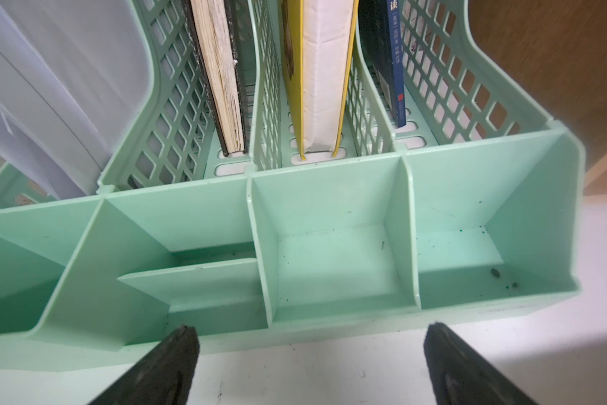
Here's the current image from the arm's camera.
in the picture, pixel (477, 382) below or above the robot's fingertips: Below
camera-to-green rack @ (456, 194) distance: 155 mm
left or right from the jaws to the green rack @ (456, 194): Right
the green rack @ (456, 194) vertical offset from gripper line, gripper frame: Up 20 mm
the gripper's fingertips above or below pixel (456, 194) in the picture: Below
